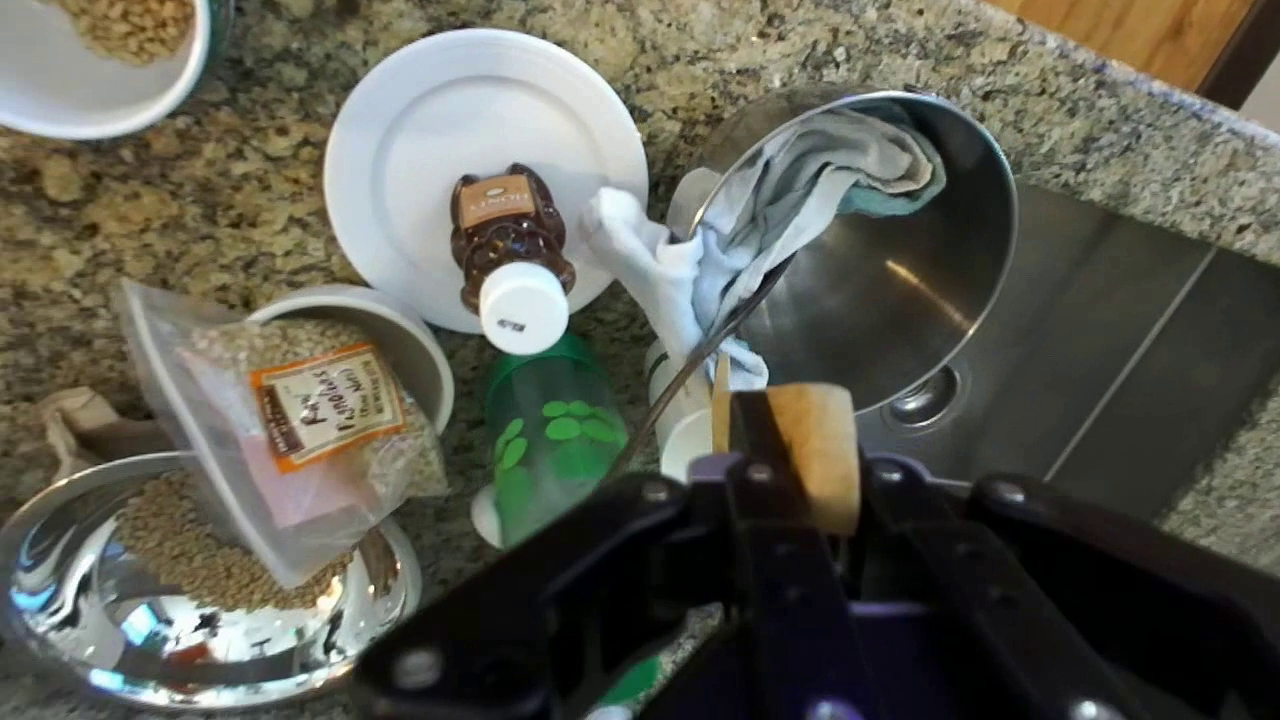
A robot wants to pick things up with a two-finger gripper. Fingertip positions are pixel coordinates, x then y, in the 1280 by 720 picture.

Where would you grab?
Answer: [[455, 315], [576, 255]]

